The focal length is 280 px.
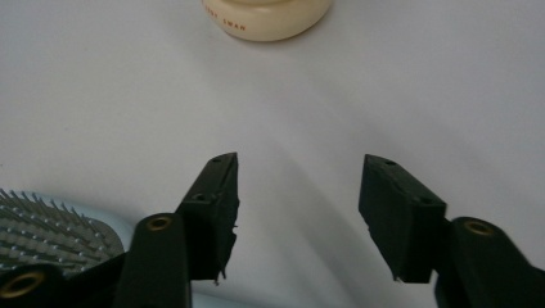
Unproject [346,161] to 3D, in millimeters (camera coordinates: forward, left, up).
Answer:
(167, -44, -4)

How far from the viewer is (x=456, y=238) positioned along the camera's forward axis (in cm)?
6.3

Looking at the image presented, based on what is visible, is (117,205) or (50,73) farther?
(50,73)

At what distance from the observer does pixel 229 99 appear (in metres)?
0.193

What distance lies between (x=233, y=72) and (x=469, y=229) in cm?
17.4

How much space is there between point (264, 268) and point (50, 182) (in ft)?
0.495

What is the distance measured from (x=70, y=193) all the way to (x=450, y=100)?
25.0cm

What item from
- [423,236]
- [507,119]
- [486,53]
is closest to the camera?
[423,236]

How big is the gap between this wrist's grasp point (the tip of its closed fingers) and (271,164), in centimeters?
6.0

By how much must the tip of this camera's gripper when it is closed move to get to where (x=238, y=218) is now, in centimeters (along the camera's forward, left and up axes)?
(4.8, 2.8, -3.1)

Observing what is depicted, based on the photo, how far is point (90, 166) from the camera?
18.4 cm

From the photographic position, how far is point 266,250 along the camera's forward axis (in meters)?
0.152

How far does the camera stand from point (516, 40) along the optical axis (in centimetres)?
19.0

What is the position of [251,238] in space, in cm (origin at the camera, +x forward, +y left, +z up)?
(15.6, 1.2, -4.7)

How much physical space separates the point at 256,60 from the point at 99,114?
0.391ft

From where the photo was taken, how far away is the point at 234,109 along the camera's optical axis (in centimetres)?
18.9

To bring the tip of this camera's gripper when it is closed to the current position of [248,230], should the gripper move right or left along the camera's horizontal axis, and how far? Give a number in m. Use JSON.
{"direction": "left", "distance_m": 0.022}

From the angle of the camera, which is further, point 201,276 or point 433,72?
point 433,72

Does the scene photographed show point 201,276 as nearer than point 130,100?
Yes

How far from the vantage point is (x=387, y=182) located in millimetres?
80

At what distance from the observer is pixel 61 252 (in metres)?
0.162

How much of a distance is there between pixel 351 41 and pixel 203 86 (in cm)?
11.2

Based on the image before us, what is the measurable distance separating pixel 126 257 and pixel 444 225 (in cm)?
7.3

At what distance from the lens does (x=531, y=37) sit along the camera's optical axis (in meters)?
0.190

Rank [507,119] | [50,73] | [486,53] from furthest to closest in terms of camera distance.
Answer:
1. [50,73]
2. [486,53]
3. [507,119]

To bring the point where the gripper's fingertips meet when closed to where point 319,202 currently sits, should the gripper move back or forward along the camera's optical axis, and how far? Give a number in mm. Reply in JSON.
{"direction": "forward", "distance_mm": 47}

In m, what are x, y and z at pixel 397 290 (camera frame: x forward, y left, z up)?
(0.138, -0.063, -0.068)
